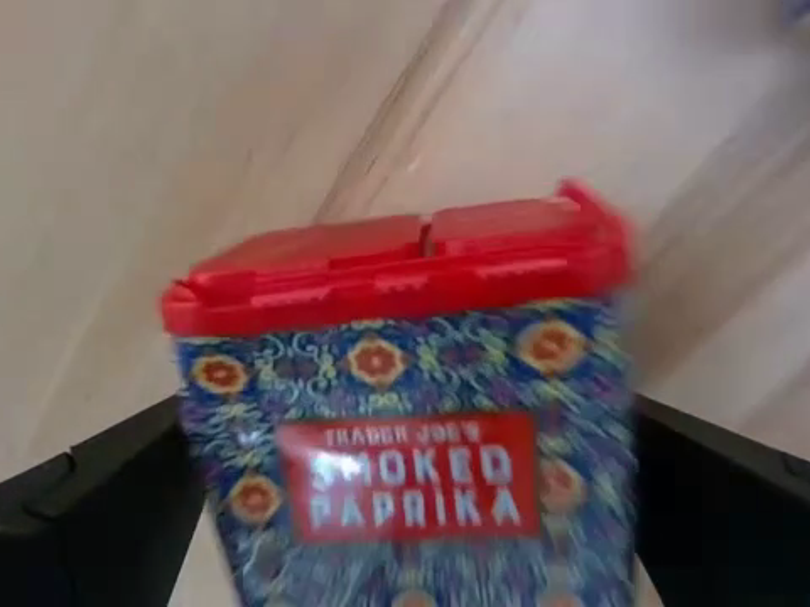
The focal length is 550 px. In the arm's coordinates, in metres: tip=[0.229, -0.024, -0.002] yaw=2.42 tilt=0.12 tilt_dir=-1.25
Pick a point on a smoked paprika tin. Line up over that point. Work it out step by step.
Smoked paprika tin: pixel (402, 456)
Going straight down, the gripper lands at: (406, 404)
Offset right in the image ≈ 0.000 m
Offset up in the image ≈ 0.007 m (measured parallel to the ground, though from here the point appears below the landing spot)
Image right, in the arm's axes = (cos(yaw), sin(yaw)) = (cos(2.42), sin(2.42)) = (-0.751, 0.661)
Image up, in the arm's axes = (-sin(yaw), cos(yaw)) = (-0.661, -0.751)
Move = offset right × image right + offset up × image up = 0.000 × (-0.751, 0.661) + 0.007 × (-0.661, -0.751) = (-0.005, -0.005) m
Goal = tip + move = (0.229, -0.024) + (-0.005, -0.005) = (0.224, -0.029) m
Distance to move = √((-0.005)² + (-0.005)²) = 0.007 m
Lined up to begin with (within 0.02 m)? 0.007 < 0.02, so yes
